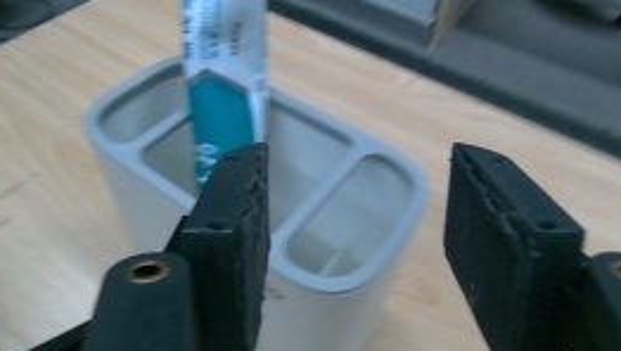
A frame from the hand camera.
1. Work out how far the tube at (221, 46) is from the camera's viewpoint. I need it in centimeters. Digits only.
22.0
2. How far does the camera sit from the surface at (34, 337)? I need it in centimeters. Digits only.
27.7
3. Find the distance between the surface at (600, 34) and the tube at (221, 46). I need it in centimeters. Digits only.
174.2
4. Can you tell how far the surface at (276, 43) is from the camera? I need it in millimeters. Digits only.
468
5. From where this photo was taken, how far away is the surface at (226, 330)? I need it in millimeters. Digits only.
77
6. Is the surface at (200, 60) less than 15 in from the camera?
yes
